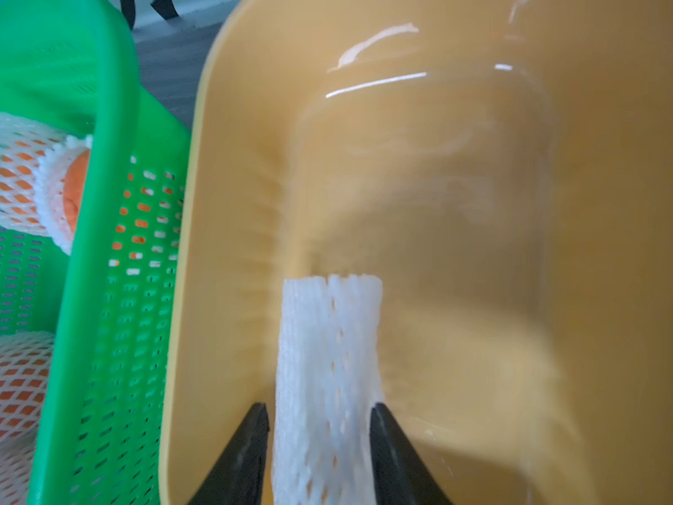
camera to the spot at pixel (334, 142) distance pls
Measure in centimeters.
About 16.9 centimeters.
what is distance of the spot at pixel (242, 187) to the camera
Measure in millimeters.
Estimated at 143 millimeters.
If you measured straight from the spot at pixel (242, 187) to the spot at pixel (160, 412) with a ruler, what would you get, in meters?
I'd say 0.122 meters.
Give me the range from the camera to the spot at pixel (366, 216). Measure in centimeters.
Roughly 16.0 centimeters.
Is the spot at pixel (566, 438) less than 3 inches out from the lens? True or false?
false
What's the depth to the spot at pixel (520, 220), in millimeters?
134 millimeters or so.
